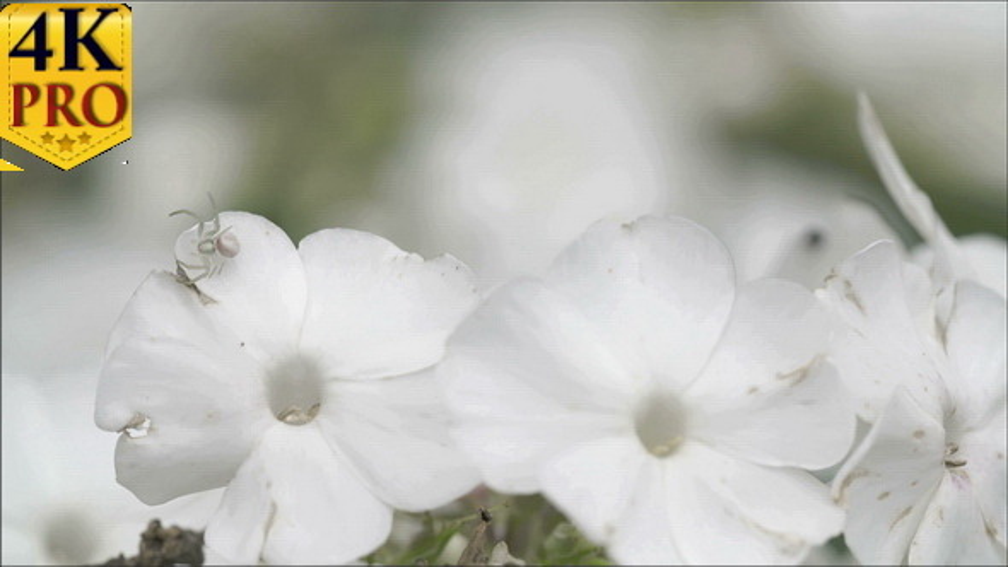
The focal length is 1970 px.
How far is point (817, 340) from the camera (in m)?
0.138
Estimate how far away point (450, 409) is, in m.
0.135
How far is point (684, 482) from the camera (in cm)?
13.6
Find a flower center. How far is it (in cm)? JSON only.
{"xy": [294, 390], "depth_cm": 14.7}
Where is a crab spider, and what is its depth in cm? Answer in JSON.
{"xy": [207, 246], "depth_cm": 14.7}
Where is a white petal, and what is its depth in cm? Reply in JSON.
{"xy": [178, 395], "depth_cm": 14.1}
